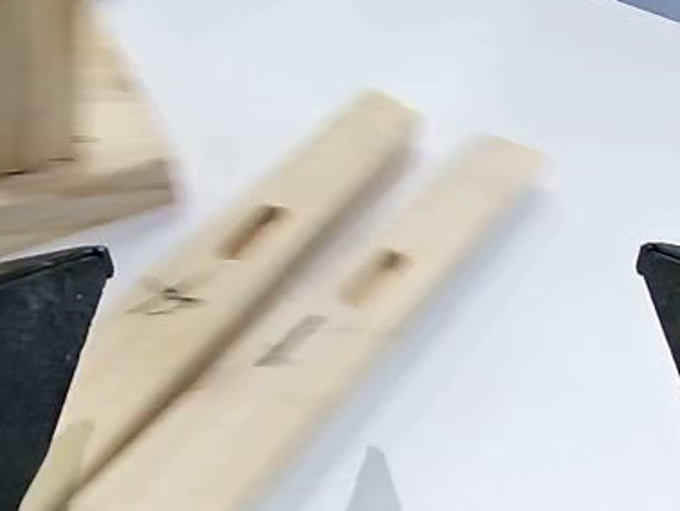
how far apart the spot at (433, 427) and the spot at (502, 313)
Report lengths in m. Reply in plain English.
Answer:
My estimate is 0.057 m.
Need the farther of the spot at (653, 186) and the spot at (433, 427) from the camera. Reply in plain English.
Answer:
The spot at (653, 186).
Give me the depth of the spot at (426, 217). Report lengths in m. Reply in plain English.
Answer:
Depth: 0.218 m.
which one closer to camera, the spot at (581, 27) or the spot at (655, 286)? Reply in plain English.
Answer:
Going with the spot at (655, 286).
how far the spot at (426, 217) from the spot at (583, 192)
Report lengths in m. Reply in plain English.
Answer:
About 0.099 m.
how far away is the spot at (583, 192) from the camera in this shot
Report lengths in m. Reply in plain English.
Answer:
The camera is 0.265 m from the spot at (583, 192).
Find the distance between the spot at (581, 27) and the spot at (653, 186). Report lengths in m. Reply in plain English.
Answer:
I get 0.159 m.
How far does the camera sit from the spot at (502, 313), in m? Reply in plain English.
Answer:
Approximately 0.217 m.
